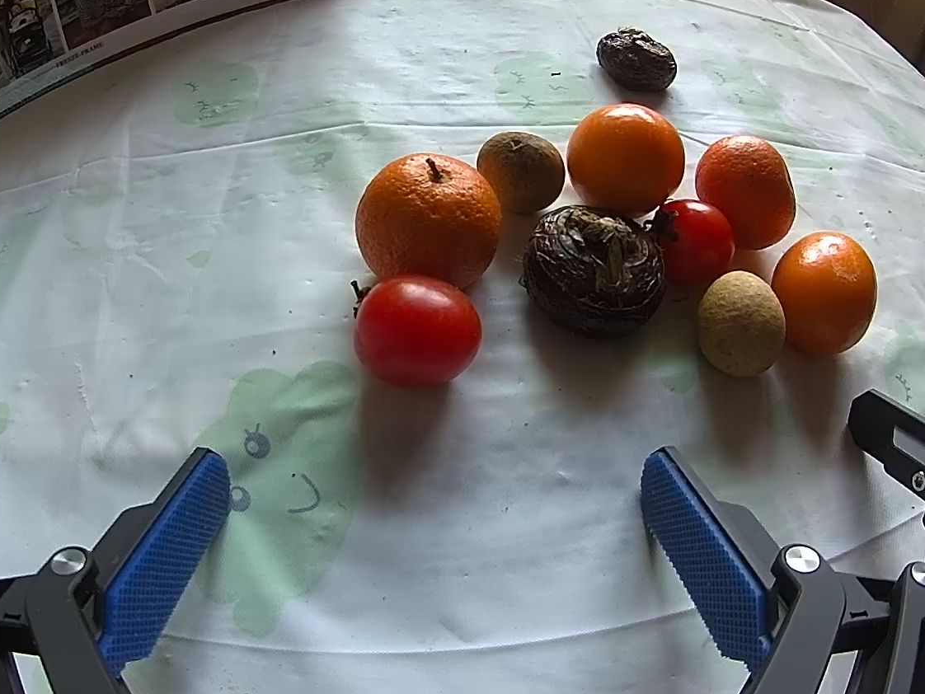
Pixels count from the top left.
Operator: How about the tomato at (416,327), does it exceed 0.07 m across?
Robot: No
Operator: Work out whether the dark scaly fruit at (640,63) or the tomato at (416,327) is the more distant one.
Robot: The dark scaly fruit
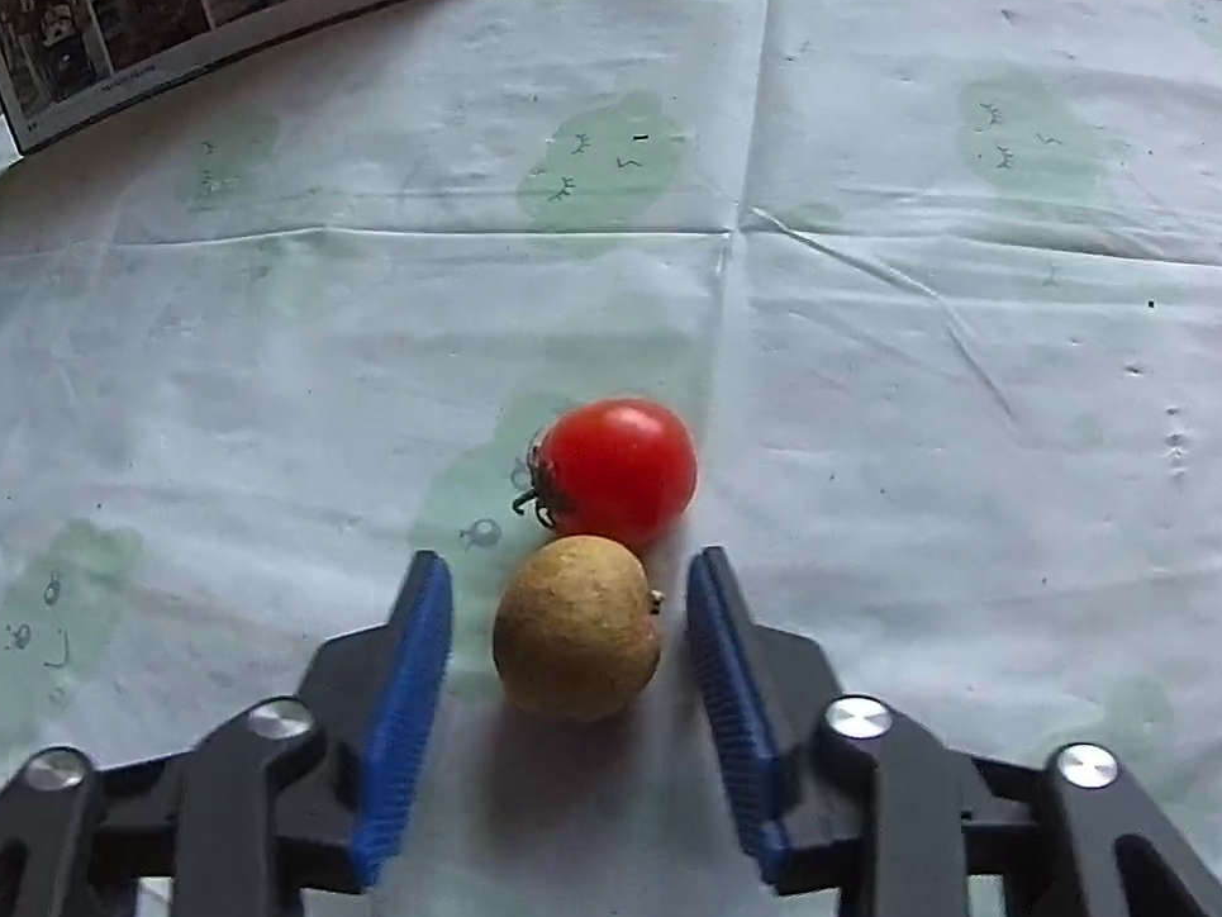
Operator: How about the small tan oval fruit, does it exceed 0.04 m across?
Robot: No
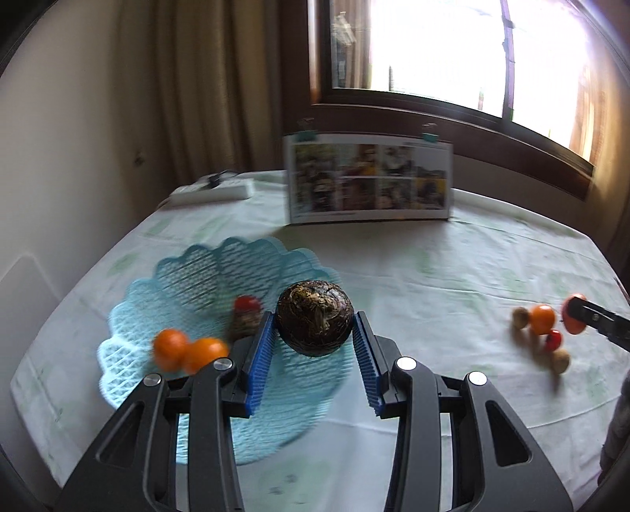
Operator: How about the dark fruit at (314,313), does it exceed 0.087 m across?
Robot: No
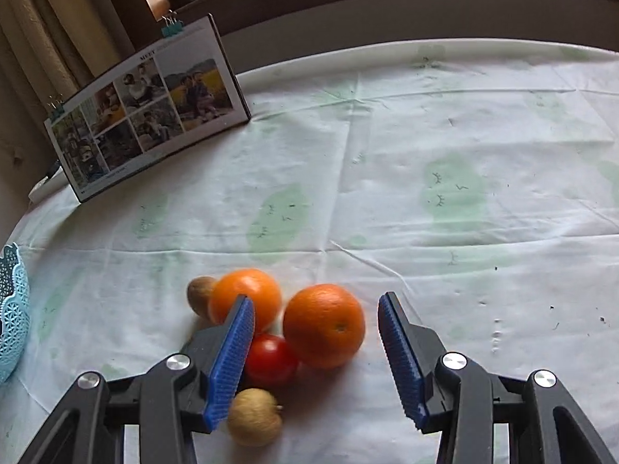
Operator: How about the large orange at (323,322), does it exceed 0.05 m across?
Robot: No
